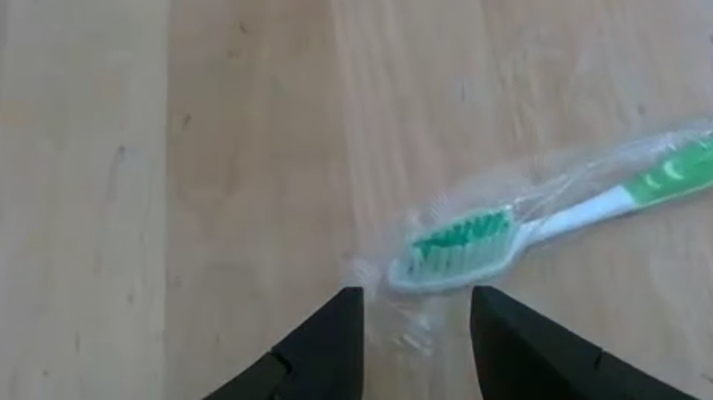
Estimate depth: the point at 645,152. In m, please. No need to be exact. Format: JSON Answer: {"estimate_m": 0.14}
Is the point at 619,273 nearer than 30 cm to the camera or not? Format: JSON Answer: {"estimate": true}
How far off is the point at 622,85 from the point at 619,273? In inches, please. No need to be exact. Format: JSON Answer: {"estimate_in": 2}
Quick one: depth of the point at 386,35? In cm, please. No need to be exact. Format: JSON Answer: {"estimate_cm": 15}
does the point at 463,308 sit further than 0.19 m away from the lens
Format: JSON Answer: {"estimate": false}
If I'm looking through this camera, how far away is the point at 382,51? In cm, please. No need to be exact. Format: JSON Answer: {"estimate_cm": 15}
